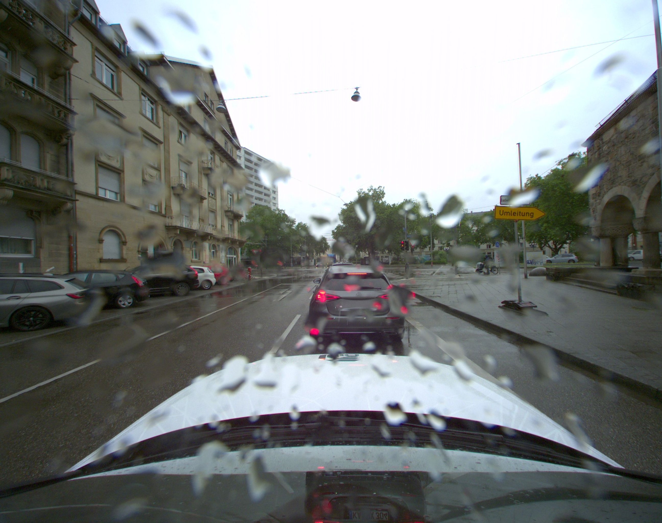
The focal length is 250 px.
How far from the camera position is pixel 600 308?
6024 millimetres

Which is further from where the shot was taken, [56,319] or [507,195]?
[56,319]

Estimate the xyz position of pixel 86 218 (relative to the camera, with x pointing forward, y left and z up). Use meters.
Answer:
(14.07, 14.17, 2.34)

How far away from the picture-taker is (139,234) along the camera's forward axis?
58.4 feet

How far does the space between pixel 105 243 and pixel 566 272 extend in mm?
25565

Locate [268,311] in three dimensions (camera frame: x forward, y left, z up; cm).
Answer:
(775, 210, -160)

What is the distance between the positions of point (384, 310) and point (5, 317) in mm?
9461

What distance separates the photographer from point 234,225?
3448 centimetres

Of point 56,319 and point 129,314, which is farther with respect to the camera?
point 129,314

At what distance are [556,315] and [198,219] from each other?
93.0 feet

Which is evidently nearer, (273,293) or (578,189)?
(578,189)

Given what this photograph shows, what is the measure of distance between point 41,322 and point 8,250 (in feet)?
28.3

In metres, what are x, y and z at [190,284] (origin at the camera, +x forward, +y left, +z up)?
(13.26, 7.77, -1.29)

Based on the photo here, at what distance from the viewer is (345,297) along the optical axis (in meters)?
4.36

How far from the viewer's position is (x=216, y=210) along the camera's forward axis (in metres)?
29.7

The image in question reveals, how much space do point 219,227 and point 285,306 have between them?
83.6ft

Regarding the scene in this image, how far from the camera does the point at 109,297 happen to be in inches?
365

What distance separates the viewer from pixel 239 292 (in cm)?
2266

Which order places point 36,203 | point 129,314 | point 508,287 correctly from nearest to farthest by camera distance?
point 129,314 → point 508,287 → point 36,203

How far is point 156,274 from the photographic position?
40.4ft

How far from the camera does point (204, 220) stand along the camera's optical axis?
26460mm

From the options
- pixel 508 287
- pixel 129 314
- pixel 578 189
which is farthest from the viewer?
pixel 508 287

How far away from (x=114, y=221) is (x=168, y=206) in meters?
5.77
